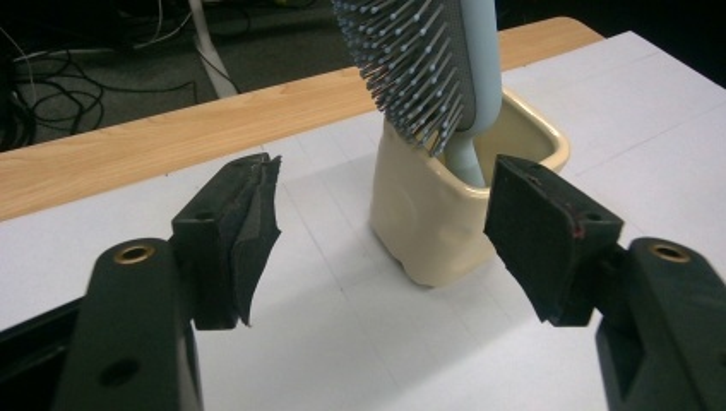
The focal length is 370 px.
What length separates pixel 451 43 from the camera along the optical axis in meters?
0.136

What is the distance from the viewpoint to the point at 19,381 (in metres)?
0.059

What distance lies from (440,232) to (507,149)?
0.076 m

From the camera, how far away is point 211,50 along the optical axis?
1489 mm

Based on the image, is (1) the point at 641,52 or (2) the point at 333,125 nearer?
(2) the point at 333,125

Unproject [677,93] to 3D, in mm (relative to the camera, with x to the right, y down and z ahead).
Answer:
(363, -131, 427)

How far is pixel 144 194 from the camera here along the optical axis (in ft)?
0.928

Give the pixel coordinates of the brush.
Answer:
[428,71]

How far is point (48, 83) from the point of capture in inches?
52.99

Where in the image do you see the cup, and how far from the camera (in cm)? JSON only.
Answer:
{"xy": [437, 216], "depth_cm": 19.2}

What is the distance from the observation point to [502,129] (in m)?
0.228

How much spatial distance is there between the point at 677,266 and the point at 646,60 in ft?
1.736

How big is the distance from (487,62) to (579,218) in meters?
0.083

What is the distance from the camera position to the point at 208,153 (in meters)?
0.338

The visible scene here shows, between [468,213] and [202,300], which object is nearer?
[202,300]

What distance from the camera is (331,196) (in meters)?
0.298

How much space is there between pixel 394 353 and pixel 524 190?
0.549 feet

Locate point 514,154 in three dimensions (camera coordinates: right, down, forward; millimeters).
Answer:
(92, -31, 226)

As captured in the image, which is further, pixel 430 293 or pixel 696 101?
pixel 696 101
